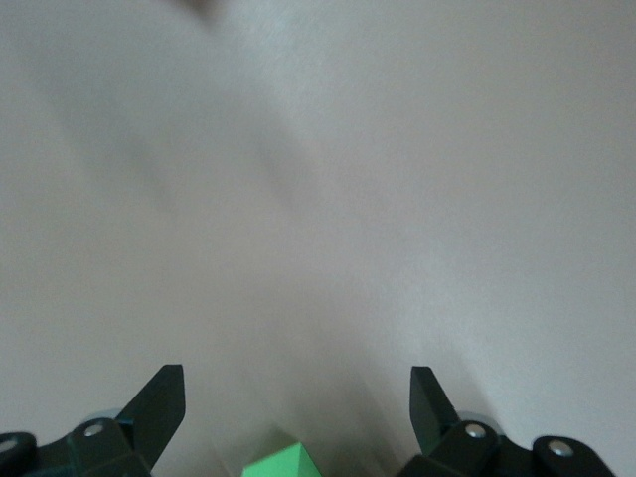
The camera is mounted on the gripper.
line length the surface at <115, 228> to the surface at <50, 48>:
6 inches
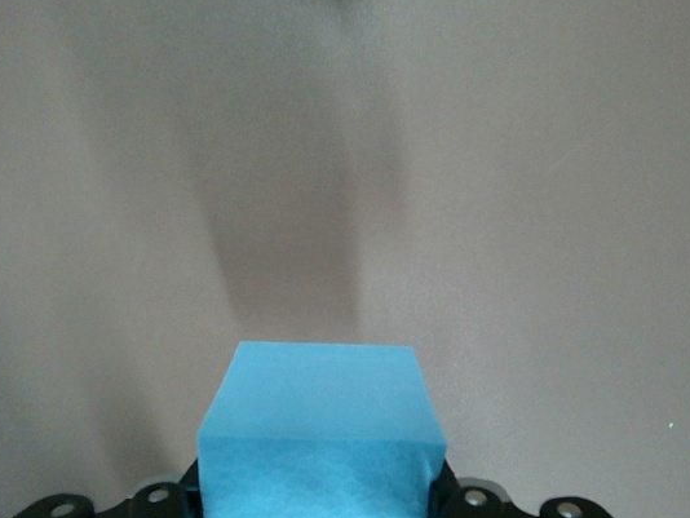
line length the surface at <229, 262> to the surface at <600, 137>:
8 inches
